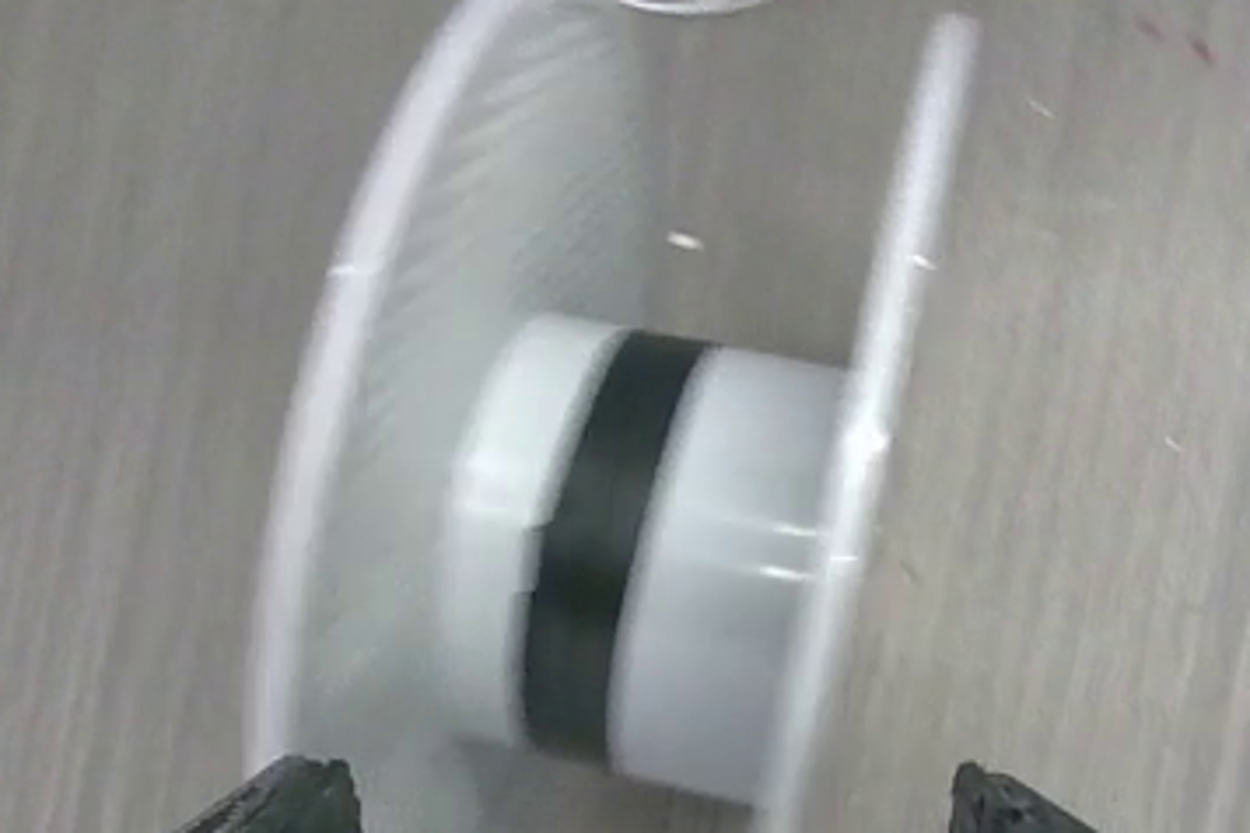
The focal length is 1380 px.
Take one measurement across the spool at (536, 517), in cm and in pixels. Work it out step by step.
Actual size ≈ 6.9 cm
Edge pixels: (282, 461), (856, 588)
Size in pixels = sqrt((856 - 282)^2 + (588 - 461)^2) = 588 px
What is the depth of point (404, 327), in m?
0.18
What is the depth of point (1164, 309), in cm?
34.5
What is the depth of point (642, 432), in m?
0.22
